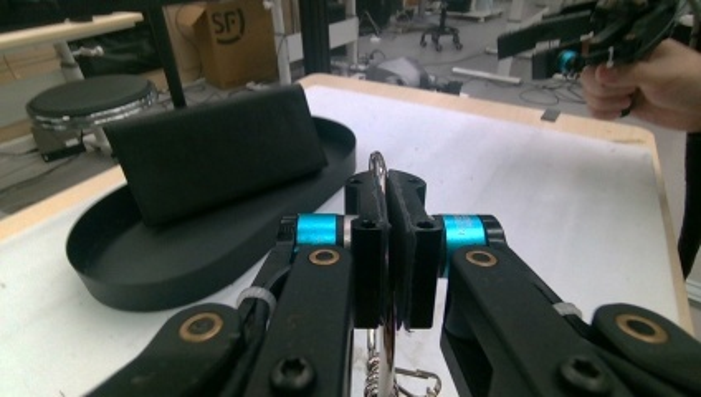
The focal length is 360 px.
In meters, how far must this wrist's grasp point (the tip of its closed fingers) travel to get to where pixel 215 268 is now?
0.183

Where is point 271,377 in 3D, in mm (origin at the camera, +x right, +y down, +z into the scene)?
(-10, 23, 45)

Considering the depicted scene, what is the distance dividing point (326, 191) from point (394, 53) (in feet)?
9.954

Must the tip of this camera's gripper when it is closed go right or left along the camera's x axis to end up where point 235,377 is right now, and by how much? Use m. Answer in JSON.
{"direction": "left", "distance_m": 0.026}

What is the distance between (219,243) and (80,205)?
17.3 cm

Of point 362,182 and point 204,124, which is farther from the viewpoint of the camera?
point 204,124

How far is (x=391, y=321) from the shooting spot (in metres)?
0.092

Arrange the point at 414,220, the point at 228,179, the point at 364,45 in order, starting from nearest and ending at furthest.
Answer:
the point at 414,220 → the point at 228,179 → the point at 364,45

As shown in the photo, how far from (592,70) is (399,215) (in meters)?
0.326

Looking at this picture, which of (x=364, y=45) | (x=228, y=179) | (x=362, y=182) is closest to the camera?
(x=362, y=182)

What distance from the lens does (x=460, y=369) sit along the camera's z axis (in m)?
0.074

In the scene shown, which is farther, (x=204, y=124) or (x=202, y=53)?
(x=202, y=53)

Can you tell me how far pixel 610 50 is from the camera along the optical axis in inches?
11.10

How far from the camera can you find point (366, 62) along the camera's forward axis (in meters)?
2.781

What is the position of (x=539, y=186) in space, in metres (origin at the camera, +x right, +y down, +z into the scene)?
(0.195, -0.013, 0.369)

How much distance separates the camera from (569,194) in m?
0.357

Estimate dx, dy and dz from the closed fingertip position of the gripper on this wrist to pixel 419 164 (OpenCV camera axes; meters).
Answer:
(0.068, -0.046, 0.295)

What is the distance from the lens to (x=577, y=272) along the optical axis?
0.901 feet

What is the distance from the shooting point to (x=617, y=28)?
288 millimetres

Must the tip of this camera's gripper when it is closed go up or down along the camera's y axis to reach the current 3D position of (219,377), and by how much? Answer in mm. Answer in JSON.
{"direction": "down", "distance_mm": 18}

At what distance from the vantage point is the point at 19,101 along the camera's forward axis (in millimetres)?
1421

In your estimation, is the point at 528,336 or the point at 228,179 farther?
the point at 228,179

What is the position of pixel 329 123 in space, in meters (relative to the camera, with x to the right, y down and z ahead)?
(-0.026, -0.092, 0.439)

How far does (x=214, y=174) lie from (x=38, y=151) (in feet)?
6.873

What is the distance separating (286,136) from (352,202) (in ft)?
0.941

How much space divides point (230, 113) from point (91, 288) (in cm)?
18.7

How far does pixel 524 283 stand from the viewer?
65mm
